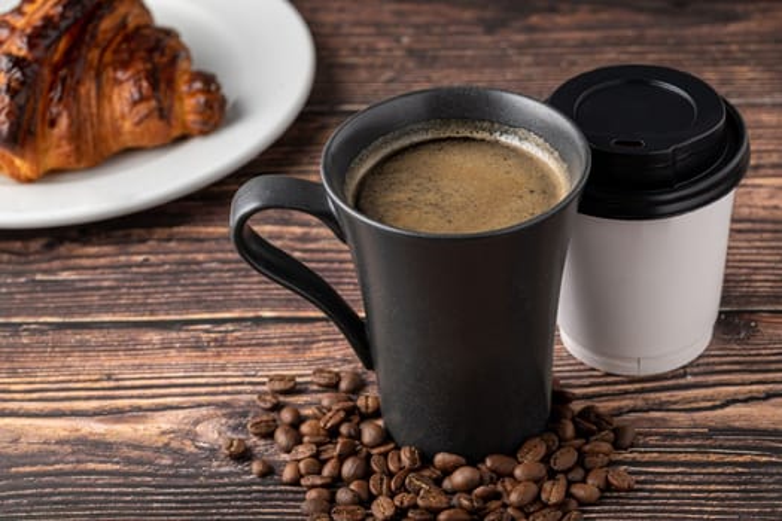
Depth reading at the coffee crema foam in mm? approximately 696 mm
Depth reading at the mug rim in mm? approximately 706 mm
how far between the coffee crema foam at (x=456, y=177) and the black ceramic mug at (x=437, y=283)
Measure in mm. approximately 53 mm
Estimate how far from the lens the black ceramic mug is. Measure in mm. approximately 660 mm
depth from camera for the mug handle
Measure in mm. approximately 704 mm
